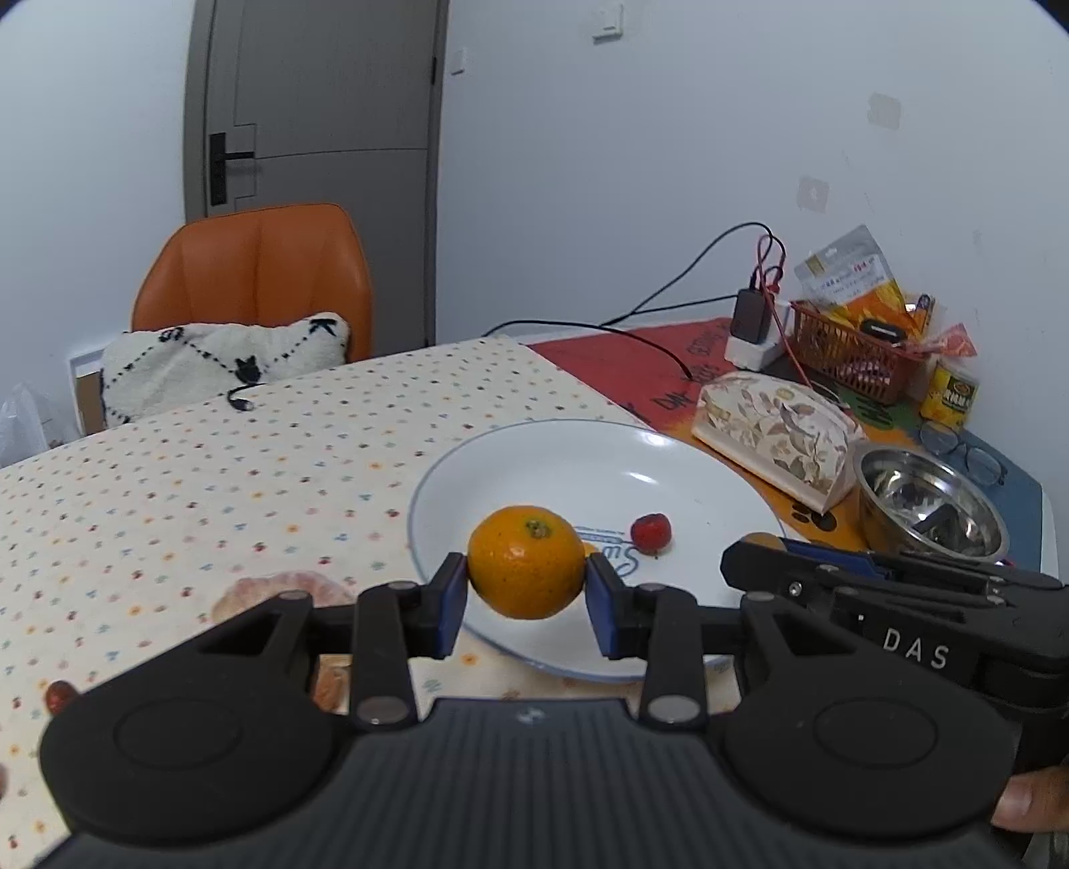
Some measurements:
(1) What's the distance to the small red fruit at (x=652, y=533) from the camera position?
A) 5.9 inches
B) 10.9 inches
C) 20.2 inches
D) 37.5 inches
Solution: B) 10.9 inches
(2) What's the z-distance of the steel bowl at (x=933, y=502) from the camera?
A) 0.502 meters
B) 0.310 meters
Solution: B) 0.310 meters
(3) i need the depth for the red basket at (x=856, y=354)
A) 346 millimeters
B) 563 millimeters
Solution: B) 563 millimeters
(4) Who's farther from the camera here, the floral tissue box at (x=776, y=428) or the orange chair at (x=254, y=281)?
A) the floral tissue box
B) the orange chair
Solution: B) the orange chair
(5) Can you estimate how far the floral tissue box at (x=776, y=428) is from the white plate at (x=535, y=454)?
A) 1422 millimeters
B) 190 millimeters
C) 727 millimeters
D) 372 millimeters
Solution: B) 190 millimeters
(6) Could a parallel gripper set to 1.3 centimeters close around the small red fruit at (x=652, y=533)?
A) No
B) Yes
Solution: A) No
